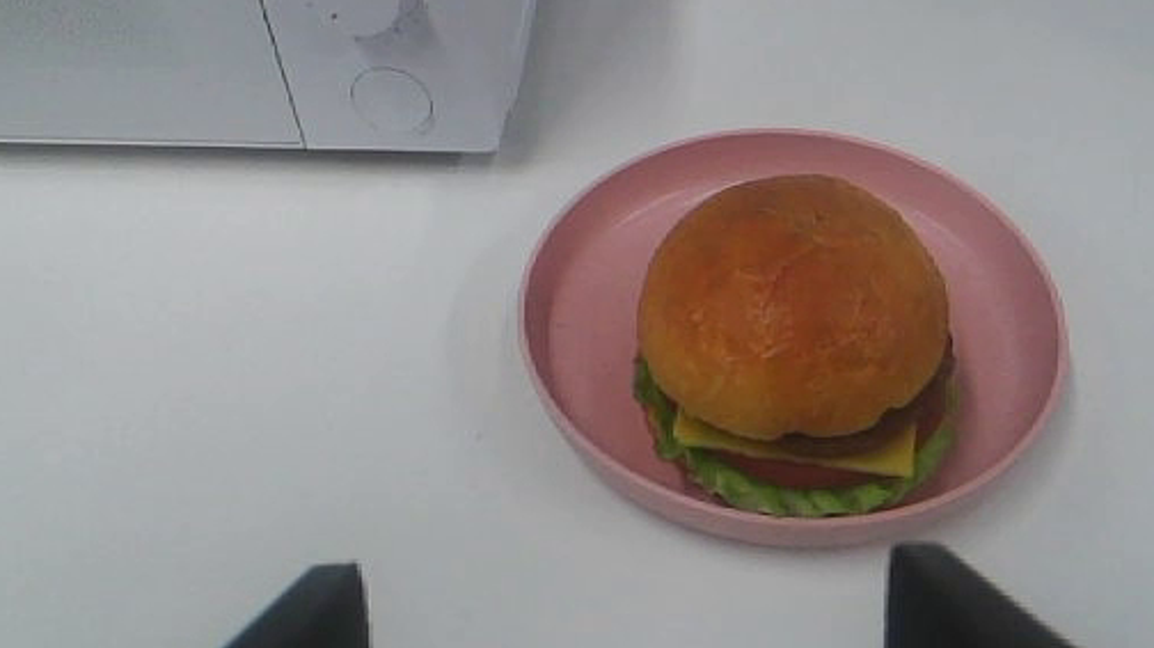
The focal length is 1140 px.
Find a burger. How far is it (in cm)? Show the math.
Position in the image: (791, 381)
Edge pixels: (795, 175), (795, 516)
Apparent size = 516 - 175 = 341 px
True size ≈ 11.4 cm
Distance from the camera = focal length * true size / apparent size = 1140 * 11.4 / 341 = 38.1 cm
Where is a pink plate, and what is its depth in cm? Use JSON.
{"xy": [589, 266], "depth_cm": 48.4}
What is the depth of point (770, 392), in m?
0.352
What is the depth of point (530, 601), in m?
0.392
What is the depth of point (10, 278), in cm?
50.2
